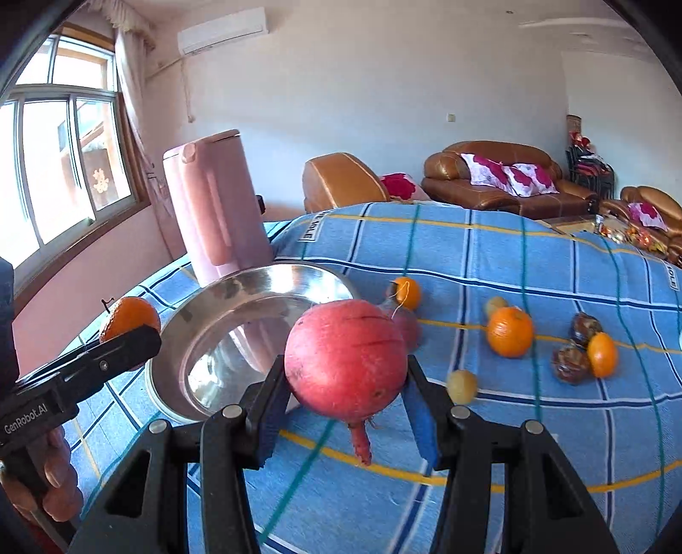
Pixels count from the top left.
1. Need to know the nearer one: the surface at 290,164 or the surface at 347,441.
surface at 347,441
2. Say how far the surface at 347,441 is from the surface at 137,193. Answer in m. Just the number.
2.289
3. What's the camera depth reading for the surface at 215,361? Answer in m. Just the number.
0.252
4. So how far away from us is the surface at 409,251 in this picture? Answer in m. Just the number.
0.338
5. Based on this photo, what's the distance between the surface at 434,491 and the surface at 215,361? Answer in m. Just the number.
0.240
